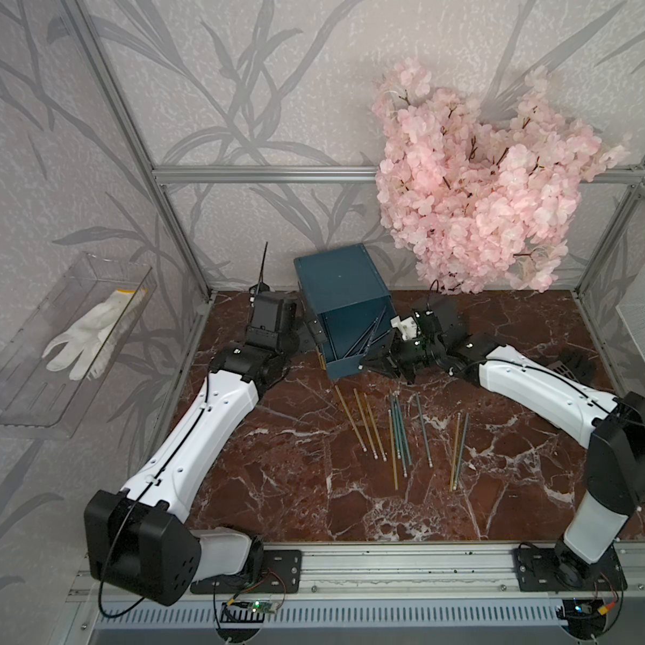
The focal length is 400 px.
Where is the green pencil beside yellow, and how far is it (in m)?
(456, 479), 0.860 m
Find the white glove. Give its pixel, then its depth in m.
(92, 339), 0.690 m
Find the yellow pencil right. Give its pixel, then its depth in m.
(459, 415), 0.960 m
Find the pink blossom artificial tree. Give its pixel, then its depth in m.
(475, 207), 0.635 m
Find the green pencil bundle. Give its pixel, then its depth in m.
(400, 426), 0.937 m
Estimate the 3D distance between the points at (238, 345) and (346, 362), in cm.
27.8
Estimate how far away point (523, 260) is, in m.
0.73
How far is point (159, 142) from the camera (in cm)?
91.4
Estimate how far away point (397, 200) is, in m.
0.69
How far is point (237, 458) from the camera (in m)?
0.90
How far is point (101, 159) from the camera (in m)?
0.82
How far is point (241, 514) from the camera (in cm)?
81.8
